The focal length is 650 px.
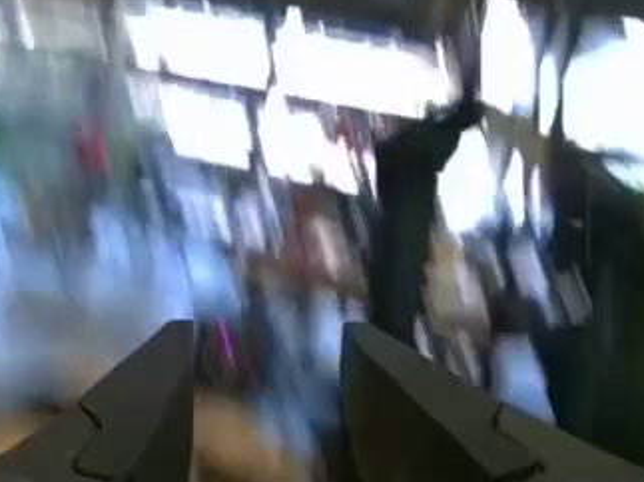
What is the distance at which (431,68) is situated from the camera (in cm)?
365.3

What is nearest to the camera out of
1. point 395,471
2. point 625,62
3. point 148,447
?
point 148,447

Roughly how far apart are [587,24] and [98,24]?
2726mm

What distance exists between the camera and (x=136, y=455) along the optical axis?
0.061 meters

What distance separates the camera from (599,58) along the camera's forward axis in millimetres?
3438

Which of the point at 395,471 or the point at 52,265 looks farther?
the point at 52,265

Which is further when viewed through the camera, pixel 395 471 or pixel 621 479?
pixel 395 471

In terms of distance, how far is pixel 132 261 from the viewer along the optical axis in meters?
3.766

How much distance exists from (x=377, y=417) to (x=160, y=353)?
1.24 inches

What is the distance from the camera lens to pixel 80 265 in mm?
3721

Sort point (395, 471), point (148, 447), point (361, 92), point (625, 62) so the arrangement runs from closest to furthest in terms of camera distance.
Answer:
point (148, 447) < point (395, 471) < point (625, 62) < point (361, 92)

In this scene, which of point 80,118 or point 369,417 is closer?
point 369,417

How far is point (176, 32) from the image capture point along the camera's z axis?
154.91 inches

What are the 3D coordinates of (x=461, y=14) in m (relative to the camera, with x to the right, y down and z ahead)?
(0.741, -1.234, 3.688)

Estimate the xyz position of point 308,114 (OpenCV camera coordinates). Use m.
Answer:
(-0.094, -0.732, 3.786)

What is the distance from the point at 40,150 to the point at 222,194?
1.168m

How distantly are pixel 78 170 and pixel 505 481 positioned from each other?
4066mm

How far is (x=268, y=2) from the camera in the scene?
3.987 m

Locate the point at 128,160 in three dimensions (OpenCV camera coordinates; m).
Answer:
(-1.196, -0.499, 3.866)

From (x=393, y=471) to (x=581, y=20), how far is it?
3813 millimetres

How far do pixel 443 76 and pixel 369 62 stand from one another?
42.8 centimetres

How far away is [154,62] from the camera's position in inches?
153.65

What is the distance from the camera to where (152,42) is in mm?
3923
